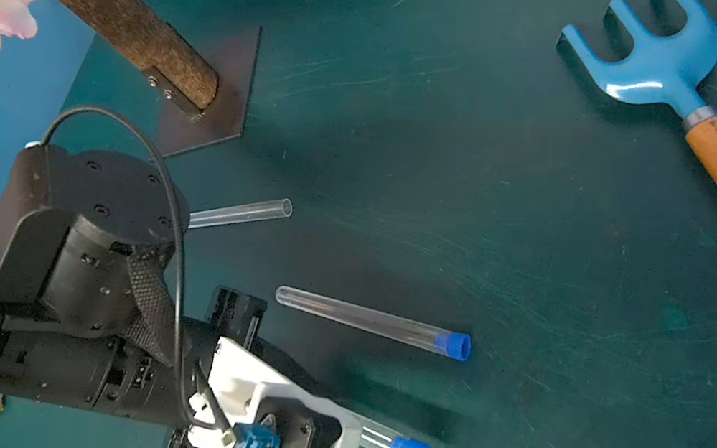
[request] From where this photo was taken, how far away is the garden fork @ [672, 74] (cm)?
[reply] ~31.4 centimetres
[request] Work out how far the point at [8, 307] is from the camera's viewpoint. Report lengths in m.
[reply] ~0.192 metres
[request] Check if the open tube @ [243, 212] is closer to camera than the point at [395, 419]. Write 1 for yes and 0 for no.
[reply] 0
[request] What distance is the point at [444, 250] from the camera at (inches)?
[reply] ~14.0 inches
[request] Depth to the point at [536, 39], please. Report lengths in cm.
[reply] ~39.0 centimetres
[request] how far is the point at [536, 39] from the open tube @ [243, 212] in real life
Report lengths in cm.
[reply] ~28.4 centimetres
